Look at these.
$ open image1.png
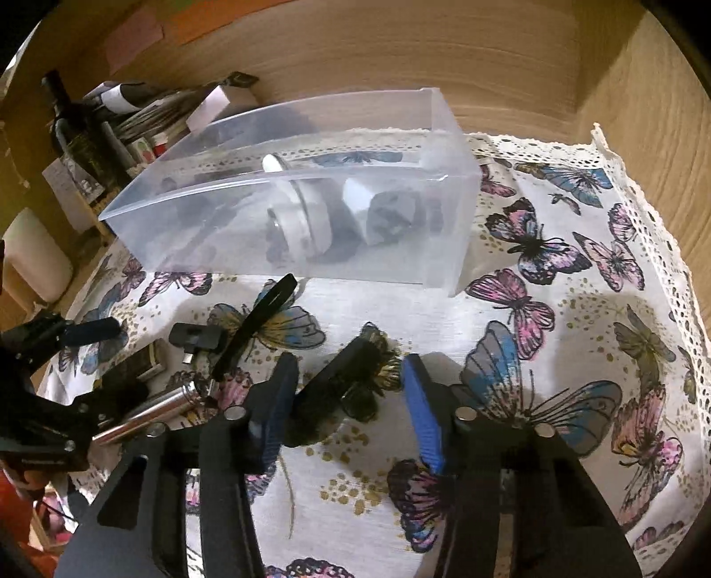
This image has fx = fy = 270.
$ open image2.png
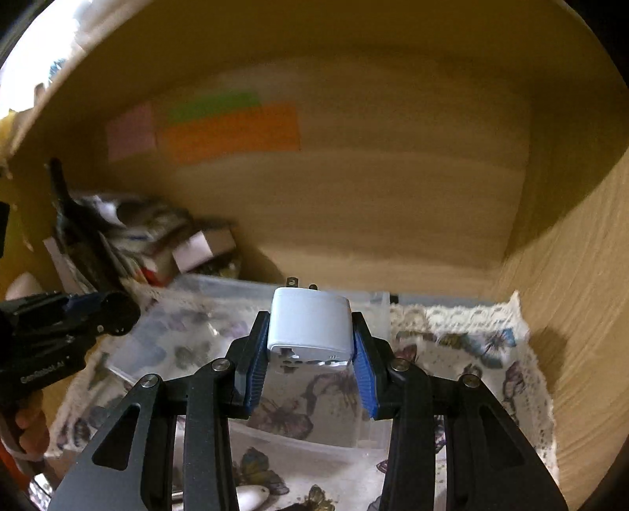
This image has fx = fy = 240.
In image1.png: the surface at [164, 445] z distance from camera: 57 millimeters
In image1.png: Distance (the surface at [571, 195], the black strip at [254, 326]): 283 millimeters
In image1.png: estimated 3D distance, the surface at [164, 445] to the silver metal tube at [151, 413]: 83 millimeters
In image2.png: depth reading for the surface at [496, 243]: 284 millimeters
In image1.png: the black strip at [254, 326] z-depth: 147 millimeters
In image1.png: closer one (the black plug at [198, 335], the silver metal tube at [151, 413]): the silver metal tube
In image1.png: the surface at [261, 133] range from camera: 247 millimeters
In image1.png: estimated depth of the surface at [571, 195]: 180 millimeters
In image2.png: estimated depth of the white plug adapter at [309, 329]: 95 millimeters
